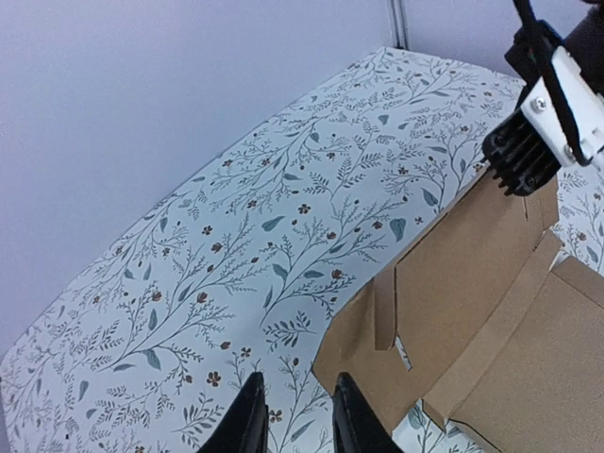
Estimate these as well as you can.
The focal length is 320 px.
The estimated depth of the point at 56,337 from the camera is 393mm.
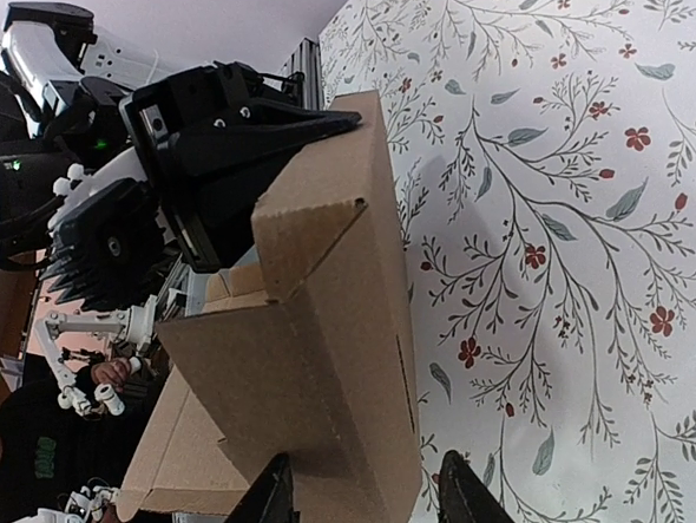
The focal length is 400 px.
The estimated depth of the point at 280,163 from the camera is 165mm.
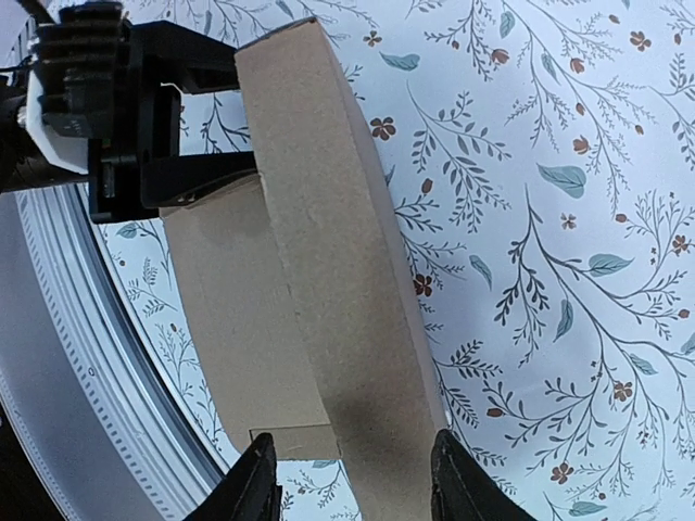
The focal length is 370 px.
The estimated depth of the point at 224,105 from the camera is 266mm.
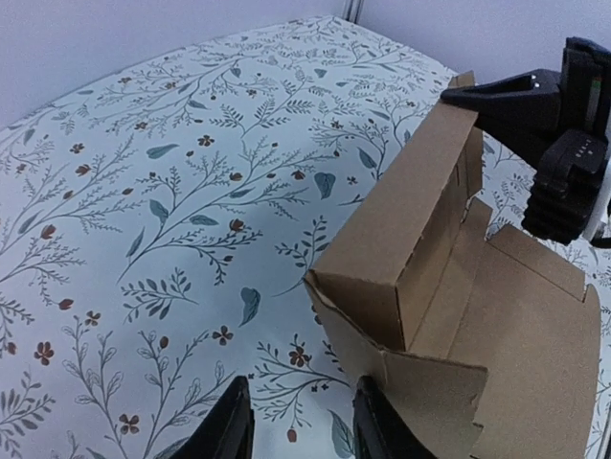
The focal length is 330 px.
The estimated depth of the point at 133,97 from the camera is 341mm.
